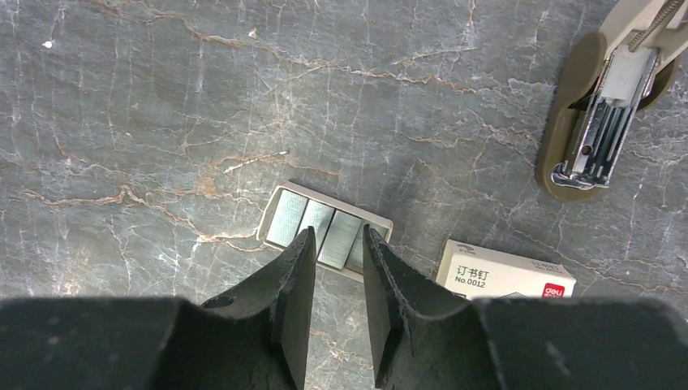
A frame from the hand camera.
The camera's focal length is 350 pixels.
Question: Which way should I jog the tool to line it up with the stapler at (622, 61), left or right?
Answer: right

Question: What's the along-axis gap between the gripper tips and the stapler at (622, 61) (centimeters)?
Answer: 3.6

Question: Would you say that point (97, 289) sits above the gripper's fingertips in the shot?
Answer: no

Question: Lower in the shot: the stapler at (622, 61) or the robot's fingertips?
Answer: the robot's fingertips

